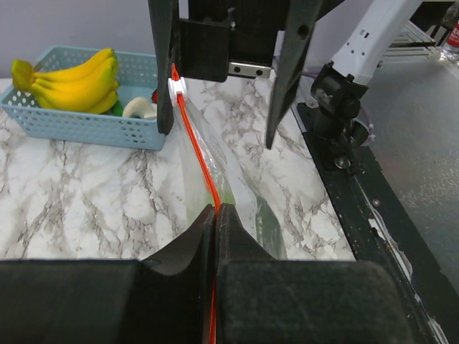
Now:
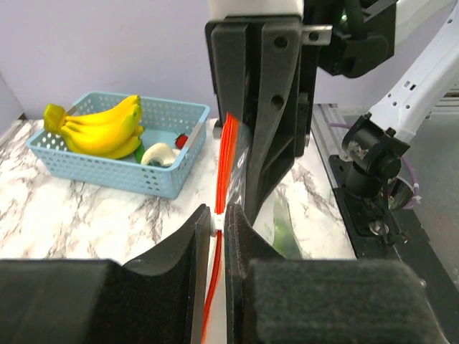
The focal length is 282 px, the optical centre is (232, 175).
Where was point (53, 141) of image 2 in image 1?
[24, 100]
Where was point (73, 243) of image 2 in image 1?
[67, 197]
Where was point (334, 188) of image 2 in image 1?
[303, 132]
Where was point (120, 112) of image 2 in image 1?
[93, 66]
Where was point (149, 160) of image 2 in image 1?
[130, 115]
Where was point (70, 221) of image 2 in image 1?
[59, 178]
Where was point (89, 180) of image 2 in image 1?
[70, 139]
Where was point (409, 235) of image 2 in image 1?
[366, 167]
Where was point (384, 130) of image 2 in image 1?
[345, 77]
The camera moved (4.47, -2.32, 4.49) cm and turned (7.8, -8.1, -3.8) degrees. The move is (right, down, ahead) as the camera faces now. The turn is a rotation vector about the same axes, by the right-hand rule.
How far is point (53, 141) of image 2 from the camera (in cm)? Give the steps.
Match in image 1: (24, 100)
Lens distortion: small
With the camera's turn undone = (24, 100) rotated by (-7.8, 8.1, 3.8) degrees = (88, 134)
Parallax in x = 88 − 53 = 35 px
Pixels from centre = 88 − 232 = -144 px
Depth = (focal length × move right − pixels from centre × move ahead) ÷ parallax = (282 × 4.47 − (-144) × 4.49) ÷ 35 = (1260.54 − (-646.56)) ÷ 35 = 1907.1 ÷ 35 = 54.5 cm
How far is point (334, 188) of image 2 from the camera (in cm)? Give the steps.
Match in image 1: (303, 132)
Lens distortion: small
With the camera's turn undone = (303, 132) rotated by (-7.8, 8.1, 3.8) degrees = (348, 176)
Parallax in x = 348 − 334 = 14 px
Pixels from centre = 348 − 232 = 116 px
Depth = (focal length × move right − pixels from centre × move ahead) ÷ parallax = (282 × 4.47 − 116 × 4.49) ÷ 14 = (1260.54 − 520.84) ÷ 14 = 739.7 ÷ 14 = 52.8 cm
